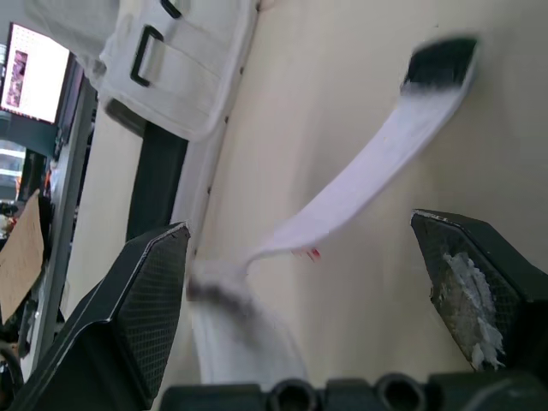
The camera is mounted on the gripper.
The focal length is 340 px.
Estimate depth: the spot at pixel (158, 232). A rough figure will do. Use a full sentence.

The camera sees the spot at pixel (158, 232) at a depth of 9 cm.

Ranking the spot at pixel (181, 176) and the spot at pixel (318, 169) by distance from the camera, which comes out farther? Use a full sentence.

Between the spot at pixel (181, 176) and the spot at pixel (318, 169), the object deeper in the scene is the spot at pixel (181, 176).

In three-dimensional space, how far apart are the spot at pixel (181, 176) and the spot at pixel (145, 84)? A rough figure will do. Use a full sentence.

Taking depth into account, the spot at pixel (181, 176) and the spot at pixel (145, 84) are 6 cm apart.

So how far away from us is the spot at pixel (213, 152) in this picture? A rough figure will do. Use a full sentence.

From where the picture was taken, the spot at pixel (213, 152) is about 24 cm away.

